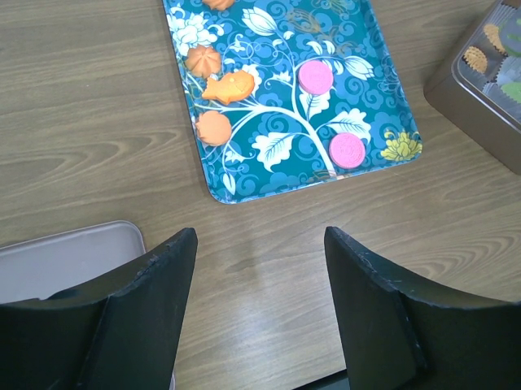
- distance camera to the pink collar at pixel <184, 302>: pink collar not found
